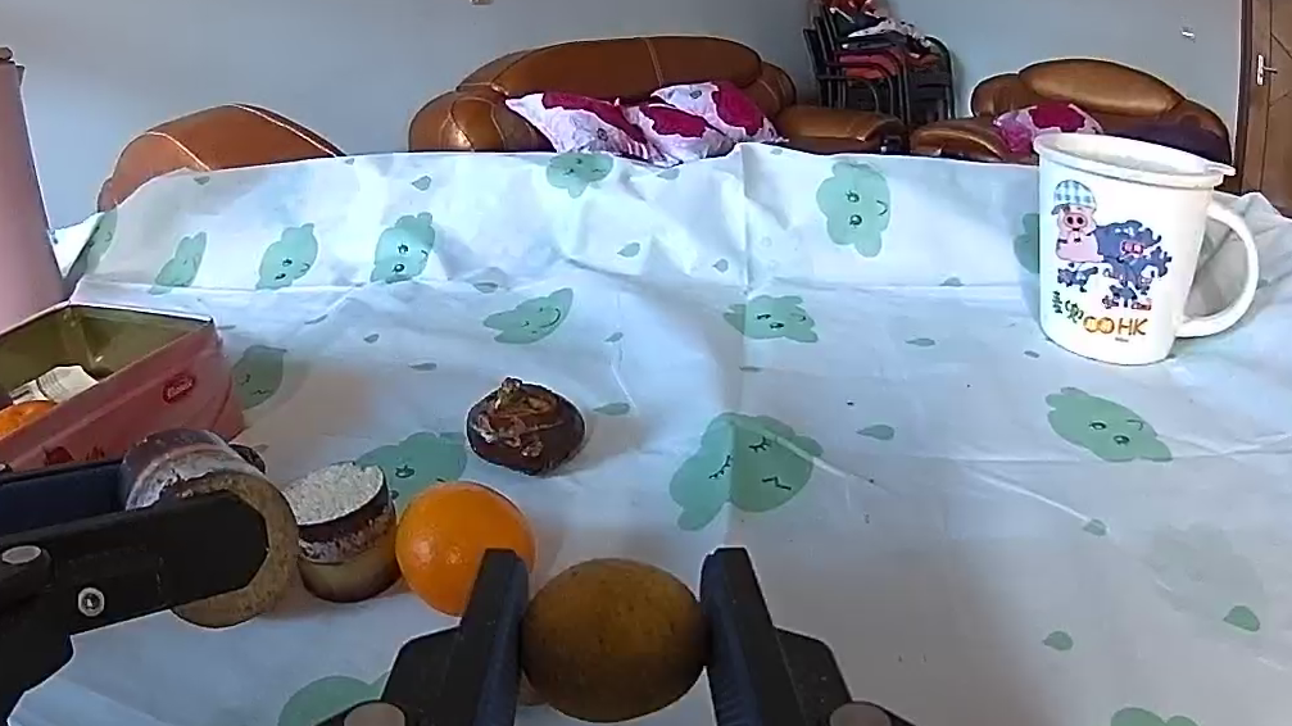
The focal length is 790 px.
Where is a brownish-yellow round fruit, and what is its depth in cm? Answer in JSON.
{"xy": [615, 640], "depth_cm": 10.2}
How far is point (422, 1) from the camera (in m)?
2.713
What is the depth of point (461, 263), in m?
0.480
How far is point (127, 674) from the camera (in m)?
0.175
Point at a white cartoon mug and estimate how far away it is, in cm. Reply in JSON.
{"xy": [1122, 205], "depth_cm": 28.7}
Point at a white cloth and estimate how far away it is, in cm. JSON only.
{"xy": [1264, 571], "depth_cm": 17.4}
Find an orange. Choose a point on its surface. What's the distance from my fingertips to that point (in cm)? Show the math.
Where the fingertips would meet: at (614, 586), depth ≈ 12.9 cm
Orange: at (452, 525), depth ≈ 19.6 cm
Forward = object depth − fingertip depth = 19.6 − 12.9 = 6.7 cm
Right of the fingertips ≈ -4.1 cm
Down from the fingertips ≈ 0.3 cm
Distance = √(forward² + right² + down²) = √(6.7² + (-4.1)² + 0.3²) = 7.9 cm
